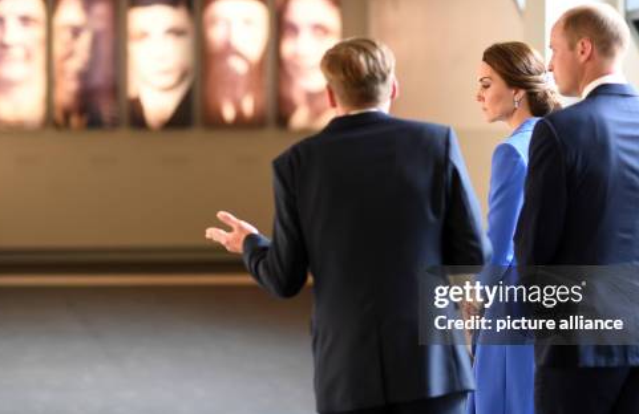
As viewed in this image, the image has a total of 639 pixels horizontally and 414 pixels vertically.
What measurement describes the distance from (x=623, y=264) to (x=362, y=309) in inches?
29.6

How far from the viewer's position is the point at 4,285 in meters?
27.2

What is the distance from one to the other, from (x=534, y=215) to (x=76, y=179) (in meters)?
26.1

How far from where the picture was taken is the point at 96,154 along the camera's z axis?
106 feet

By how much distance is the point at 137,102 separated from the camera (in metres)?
31.7

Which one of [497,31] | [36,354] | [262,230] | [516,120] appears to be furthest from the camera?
[262,230]

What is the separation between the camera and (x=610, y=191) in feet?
21.0

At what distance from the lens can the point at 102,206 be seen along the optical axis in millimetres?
32220

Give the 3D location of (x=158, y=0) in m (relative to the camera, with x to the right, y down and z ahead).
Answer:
(-2.09, -2.68, 31.91)

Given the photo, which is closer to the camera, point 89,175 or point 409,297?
point 409,297

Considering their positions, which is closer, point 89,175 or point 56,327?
point 56,327

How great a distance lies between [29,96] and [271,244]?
25.3m

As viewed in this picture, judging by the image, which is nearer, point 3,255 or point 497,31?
point 497,31

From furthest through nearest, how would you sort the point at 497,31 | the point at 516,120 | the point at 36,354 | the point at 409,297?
the point at 497,31
the point at 36,354
the point at 516,120
the point at 409,297

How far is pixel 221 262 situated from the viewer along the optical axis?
106ft

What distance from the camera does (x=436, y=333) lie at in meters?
6.22

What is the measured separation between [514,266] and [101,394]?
839 centimetres

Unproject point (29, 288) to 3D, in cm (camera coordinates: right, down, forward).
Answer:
(-315, 89, 2670)

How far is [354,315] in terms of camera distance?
20.2 feet

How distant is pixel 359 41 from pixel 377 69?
3.4 inches

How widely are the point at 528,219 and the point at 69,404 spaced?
28.6ft

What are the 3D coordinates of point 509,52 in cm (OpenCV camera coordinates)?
(59, -48, 759)

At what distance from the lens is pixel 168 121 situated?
31.9 meters
